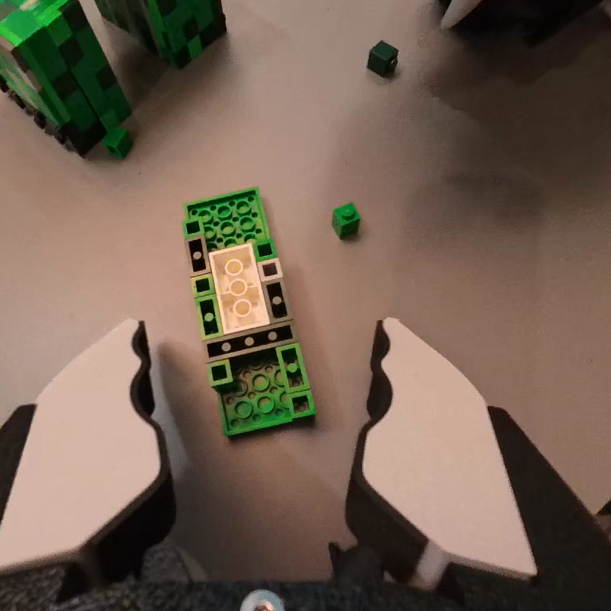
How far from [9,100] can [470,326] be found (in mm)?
242

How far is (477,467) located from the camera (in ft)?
0.25

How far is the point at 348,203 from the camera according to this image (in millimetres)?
170

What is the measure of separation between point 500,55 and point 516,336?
0.13m

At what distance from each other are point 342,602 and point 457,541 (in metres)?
0.02

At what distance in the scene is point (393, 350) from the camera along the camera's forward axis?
109mm

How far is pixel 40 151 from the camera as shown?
180 mm

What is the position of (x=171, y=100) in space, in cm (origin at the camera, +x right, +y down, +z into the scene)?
(-6.6, -9.7, 19.1)

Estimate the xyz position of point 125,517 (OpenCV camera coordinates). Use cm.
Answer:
(-3.0, 3.6, 5.8)

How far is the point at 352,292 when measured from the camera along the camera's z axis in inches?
6.08

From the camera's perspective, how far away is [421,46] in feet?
0.66

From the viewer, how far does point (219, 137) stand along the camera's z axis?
0.600 ft

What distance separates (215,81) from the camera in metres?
0.20

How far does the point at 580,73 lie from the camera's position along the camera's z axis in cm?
19.4

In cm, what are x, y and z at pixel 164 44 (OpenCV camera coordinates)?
(-6.9, -12.2, 19.1)
